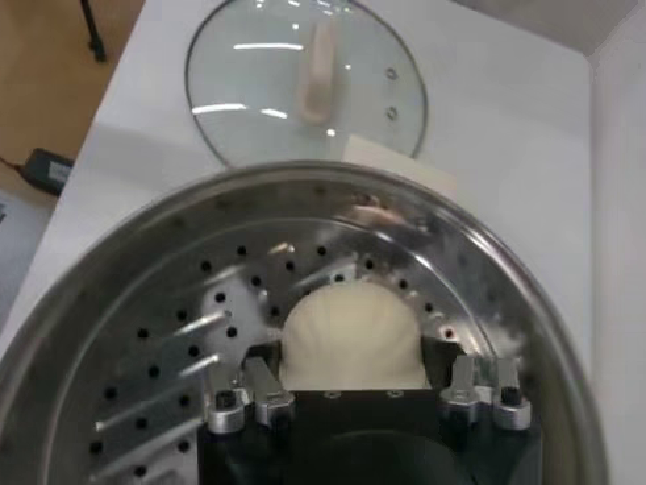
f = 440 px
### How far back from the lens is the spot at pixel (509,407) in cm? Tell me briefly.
Roughly 14.5 cm.

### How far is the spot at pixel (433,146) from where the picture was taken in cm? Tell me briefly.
The depth is 52.1 cm.

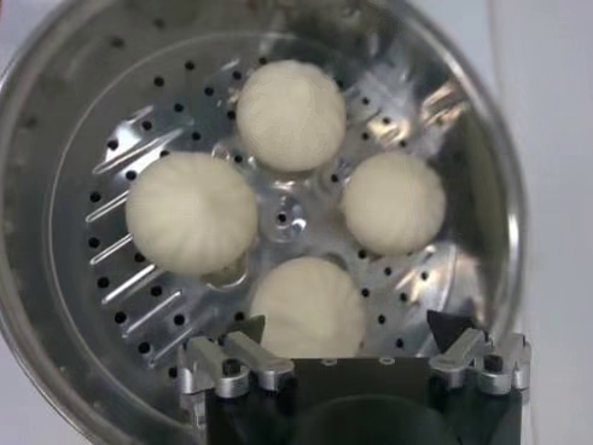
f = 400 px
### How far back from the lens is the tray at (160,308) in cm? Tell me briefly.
Roughly 25.4 cm.

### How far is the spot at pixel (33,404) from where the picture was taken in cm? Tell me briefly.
The depth is 34.9 cm.

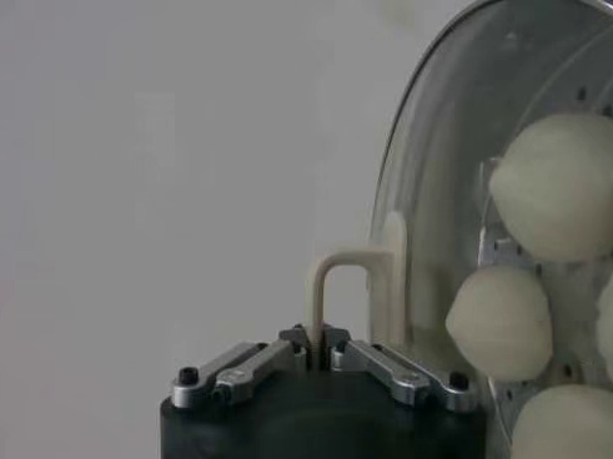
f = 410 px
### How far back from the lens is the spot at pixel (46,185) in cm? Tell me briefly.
Roughly 52.5 cm.

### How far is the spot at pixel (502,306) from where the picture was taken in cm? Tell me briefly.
The depth is 27.1 cm.

